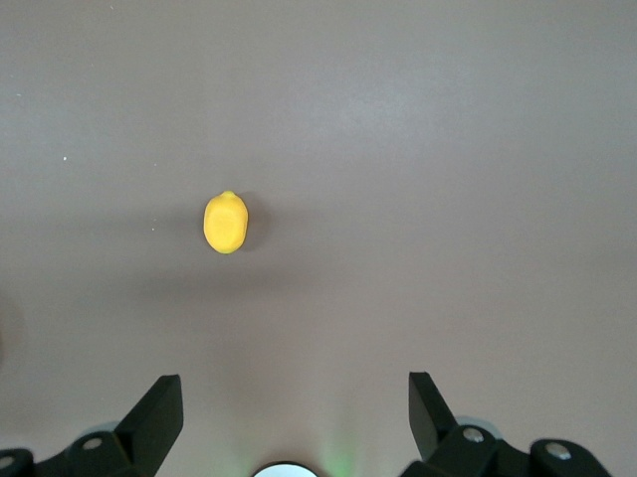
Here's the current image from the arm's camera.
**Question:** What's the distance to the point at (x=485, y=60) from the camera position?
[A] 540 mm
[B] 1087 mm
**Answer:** A

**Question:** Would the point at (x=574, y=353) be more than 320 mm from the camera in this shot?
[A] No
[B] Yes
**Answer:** B

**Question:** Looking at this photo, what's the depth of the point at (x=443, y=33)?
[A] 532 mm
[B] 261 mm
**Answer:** A

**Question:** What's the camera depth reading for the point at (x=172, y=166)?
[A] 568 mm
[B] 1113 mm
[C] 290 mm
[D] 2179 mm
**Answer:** A

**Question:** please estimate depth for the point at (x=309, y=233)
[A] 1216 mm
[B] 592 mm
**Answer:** B

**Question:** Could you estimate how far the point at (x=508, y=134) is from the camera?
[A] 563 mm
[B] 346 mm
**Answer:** A

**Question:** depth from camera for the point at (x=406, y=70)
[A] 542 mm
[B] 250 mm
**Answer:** A

